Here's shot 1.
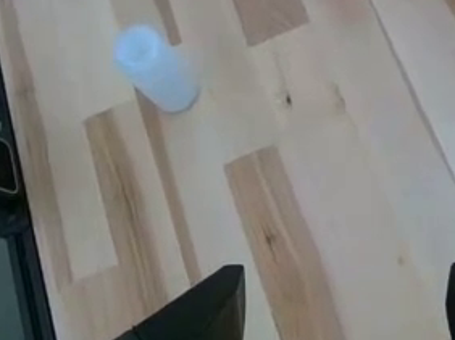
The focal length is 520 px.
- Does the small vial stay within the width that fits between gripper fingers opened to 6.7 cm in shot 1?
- yes
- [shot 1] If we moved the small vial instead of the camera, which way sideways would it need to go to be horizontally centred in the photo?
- right
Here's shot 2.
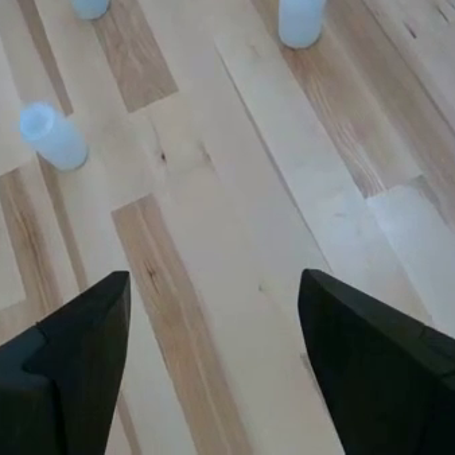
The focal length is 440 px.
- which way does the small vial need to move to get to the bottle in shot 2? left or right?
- right
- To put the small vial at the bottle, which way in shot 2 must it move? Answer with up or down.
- up
